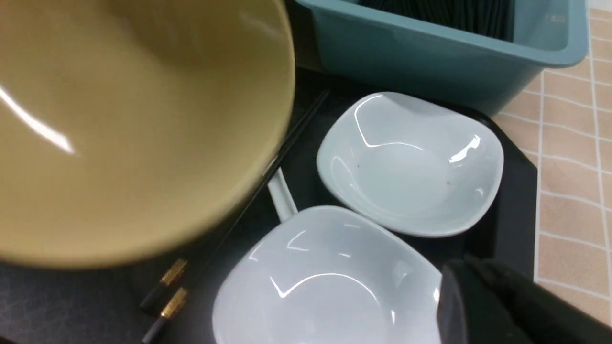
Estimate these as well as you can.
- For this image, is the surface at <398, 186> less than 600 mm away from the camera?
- Yes.
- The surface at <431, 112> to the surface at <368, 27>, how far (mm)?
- 89 mm.
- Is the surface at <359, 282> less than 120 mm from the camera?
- No.
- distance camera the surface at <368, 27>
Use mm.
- 356 mm.
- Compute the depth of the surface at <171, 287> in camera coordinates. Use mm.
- 296 mm.
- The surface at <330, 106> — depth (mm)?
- 410 mm.
